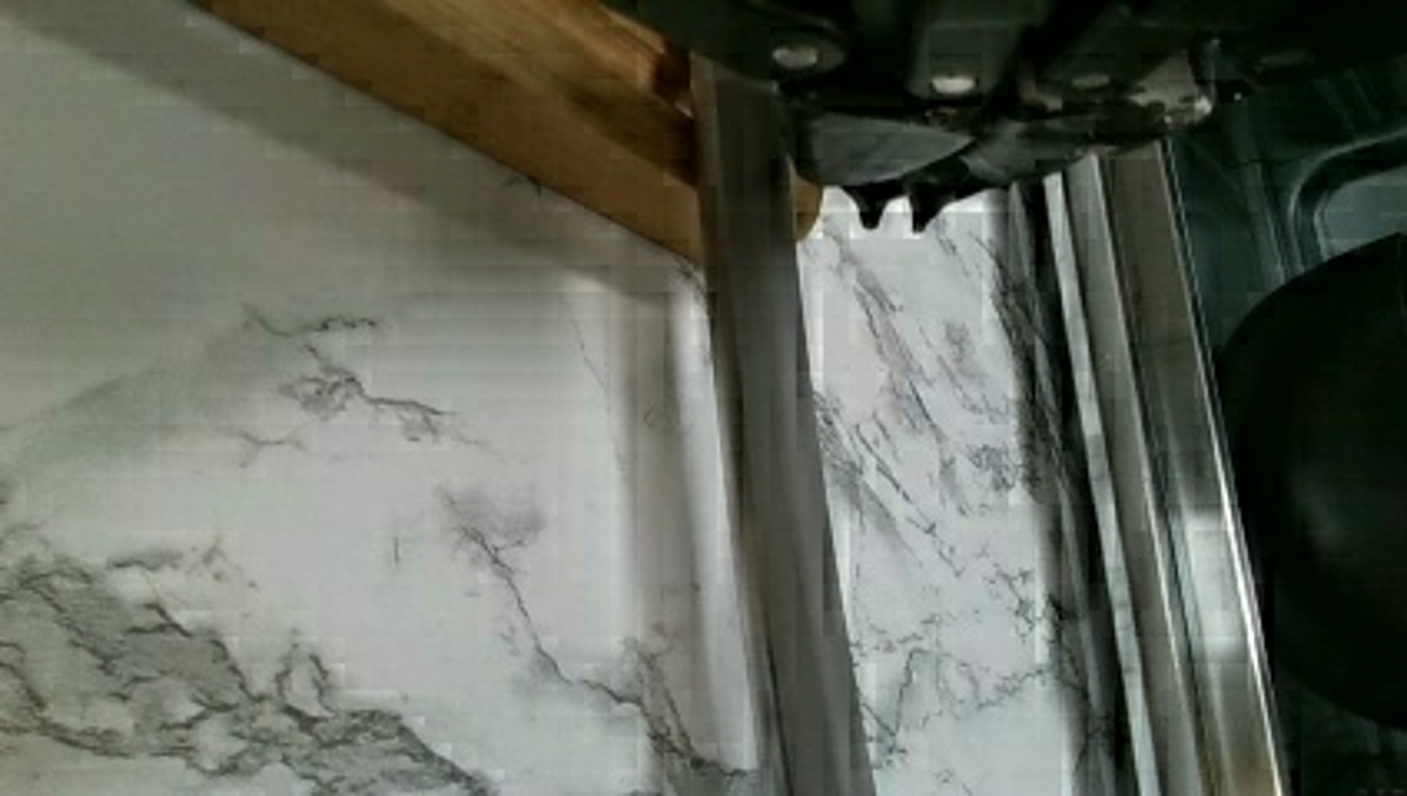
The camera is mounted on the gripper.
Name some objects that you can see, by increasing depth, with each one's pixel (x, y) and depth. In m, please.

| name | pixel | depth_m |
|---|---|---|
| wooden board | [592, 104] | 0.171 |
| black round pan | [1312, 386] | 0.317 |

